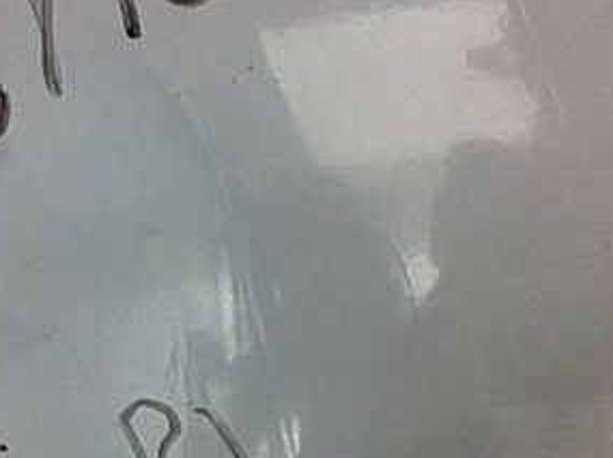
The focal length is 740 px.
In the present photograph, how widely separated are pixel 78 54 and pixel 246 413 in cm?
7.4

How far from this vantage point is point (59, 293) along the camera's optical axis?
0.474ft

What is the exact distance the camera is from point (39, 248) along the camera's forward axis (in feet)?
0.468

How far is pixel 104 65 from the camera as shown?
0.125 metres

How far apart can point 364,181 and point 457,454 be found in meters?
0.051

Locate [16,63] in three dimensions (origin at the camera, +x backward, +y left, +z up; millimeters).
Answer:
(-131, 54, 32)

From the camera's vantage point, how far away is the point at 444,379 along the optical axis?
12.2cm

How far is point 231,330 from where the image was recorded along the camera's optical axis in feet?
0.437

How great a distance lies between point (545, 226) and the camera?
108mm

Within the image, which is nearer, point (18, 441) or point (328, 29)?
point (328, 29)

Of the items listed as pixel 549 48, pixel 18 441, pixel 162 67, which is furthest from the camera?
pixel 18 441

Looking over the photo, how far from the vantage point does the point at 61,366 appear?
15.1 cm

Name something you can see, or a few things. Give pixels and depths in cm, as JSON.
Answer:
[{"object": "whiteboard", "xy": [586, 256], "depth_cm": 10.7}]

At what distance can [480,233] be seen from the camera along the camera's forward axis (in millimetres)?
112

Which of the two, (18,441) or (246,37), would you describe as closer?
(246,37)

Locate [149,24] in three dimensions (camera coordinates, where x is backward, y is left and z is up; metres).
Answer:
(-0.120, 0.026, 0.035)

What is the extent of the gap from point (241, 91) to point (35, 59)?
0.042 m
